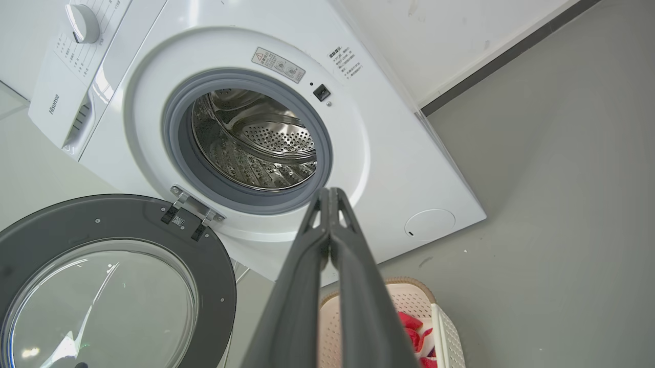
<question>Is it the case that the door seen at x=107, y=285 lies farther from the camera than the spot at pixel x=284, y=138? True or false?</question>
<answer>False.</answer>
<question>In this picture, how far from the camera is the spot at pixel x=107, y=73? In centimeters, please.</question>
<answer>41.2 cm.</answer>
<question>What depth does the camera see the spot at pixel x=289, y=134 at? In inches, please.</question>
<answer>35.2 in.</answer>
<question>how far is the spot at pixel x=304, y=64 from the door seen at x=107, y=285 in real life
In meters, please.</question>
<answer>0.539 m.</answer>
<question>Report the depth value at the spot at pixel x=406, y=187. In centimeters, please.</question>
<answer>51.9 cm.</answer>
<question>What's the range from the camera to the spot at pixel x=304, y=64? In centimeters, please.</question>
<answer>39.6 cm.</answer>
